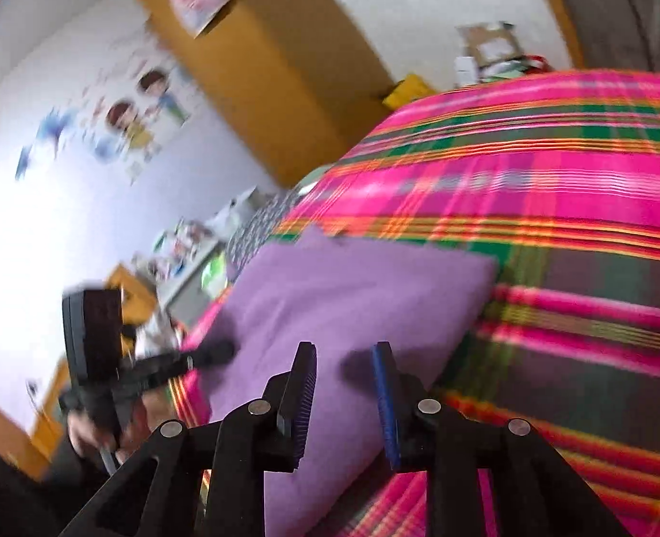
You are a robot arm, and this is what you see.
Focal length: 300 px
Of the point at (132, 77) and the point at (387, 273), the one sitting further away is the point at (132, 77).
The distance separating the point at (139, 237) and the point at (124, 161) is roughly 0.47 meters.
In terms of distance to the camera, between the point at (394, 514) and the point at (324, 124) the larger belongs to the point at (324, 124).
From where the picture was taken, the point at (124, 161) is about 1.32 meters away.
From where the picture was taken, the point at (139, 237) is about 1.44 meters away.
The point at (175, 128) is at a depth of 1.48 meters.
